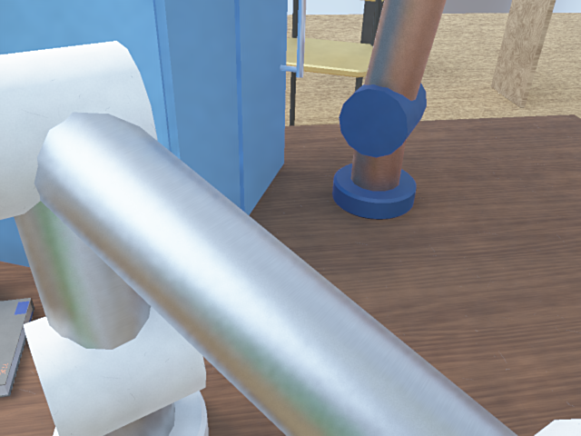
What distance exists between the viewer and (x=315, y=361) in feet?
0.764

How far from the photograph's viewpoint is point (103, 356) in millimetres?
344

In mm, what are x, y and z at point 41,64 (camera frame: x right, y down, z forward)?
(-142, -87, 296)

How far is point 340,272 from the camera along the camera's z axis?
0.657m

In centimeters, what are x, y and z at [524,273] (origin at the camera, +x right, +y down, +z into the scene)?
(30.0, 7.2, 66.6)

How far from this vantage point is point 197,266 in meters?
0.253

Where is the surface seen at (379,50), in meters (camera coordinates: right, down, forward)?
(0.113, -0.214, 0.663)

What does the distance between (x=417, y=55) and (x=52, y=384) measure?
1.781 ft

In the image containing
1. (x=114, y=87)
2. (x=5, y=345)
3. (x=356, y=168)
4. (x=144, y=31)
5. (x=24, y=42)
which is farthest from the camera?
(x=356, y=168)

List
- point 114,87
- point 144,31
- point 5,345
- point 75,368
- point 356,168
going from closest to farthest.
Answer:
point 114,87 < point 75,368 < point 144,31 < point 5,345 < point 356,168

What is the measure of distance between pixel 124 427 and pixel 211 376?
0.468 ft

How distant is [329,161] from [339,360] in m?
0.703

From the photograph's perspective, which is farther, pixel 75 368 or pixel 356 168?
pixel 356 168

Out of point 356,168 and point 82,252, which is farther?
point 356,168

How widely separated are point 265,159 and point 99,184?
1.714 feet

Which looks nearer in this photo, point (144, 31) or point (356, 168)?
point (144, 31)

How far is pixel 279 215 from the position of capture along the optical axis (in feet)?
2.506

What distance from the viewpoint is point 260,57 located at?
0.681 meters

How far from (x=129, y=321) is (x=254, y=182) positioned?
42.6 centimetres

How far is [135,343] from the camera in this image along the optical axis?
0.354 m

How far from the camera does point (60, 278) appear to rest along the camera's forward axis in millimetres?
327

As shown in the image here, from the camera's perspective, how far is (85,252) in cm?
32.3

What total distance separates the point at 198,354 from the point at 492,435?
21.3cm
